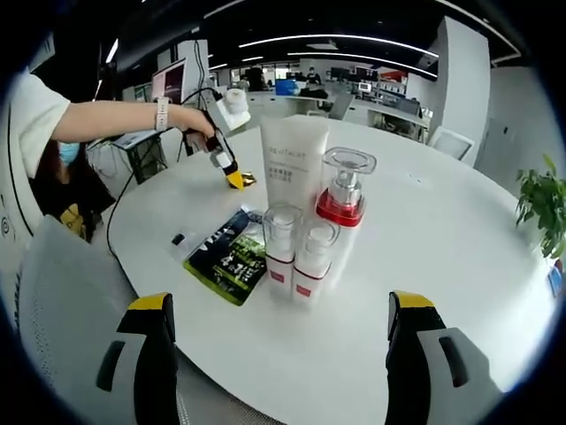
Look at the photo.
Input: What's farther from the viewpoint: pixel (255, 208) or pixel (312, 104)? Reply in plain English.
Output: The more distant is pixel (312, 104).
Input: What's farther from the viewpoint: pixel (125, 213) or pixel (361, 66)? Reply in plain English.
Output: The more distant is pixel (361, 66).
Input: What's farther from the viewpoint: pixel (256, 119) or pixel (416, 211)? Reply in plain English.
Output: The more distant is pixel (256, 119).
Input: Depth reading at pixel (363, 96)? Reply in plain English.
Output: About 3.66 m.
